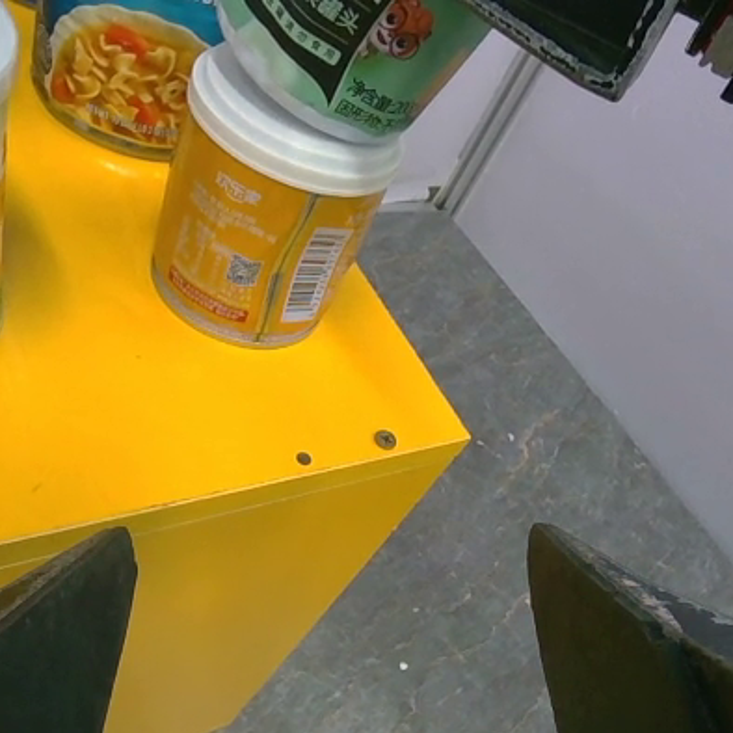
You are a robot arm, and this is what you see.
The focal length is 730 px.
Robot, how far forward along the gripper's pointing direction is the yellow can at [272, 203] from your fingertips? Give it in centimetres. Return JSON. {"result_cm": 10.2}
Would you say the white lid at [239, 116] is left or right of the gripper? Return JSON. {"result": "left"}
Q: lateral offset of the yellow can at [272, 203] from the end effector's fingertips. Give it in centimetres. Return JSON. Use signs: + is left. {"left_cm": 1.5}
